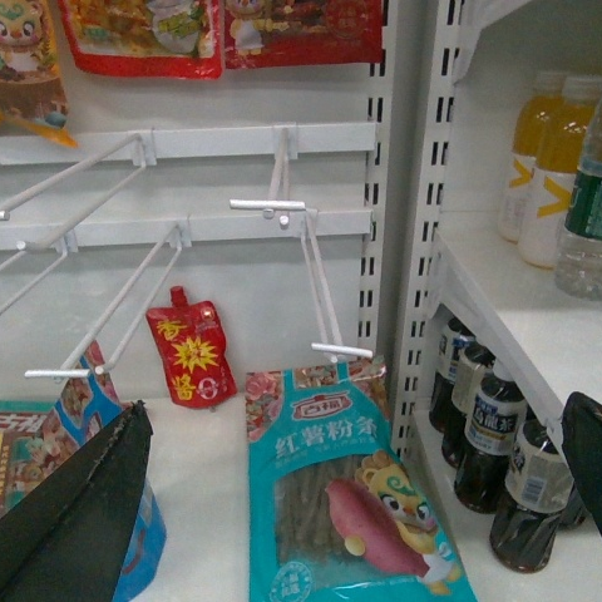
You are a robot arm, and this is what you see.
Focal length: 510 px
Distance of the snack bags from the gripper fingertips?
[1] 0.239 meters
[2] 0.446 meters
2
